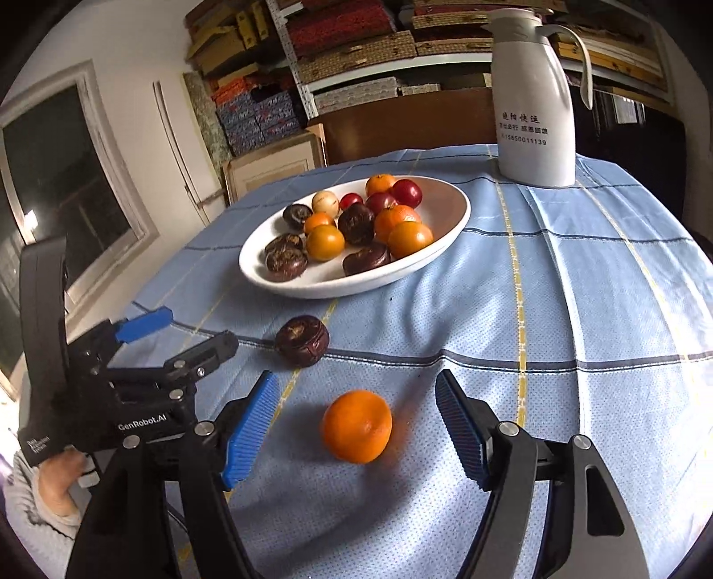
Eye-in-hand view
**Question:** Camera-to-spot at pixel (507, 371) range? Answer in cm. Just the number.
**Answer:** 14.8

**Question:** Which is at less depth: the spot at pixel (170, 338) or the spot at pixel (354, 472)?
**Answer:** spot at pixel (354, 472)

**Question:** What distance is there between the spot at pixel (170, 338) and the spot at pixel (471, 514)? Answer in cm. Just the number.
**Answer:** 33.9

**Question:** The spot at pixel (496, 372) — depth? Answer in cm. Just the number.
**Answer:** 14.9

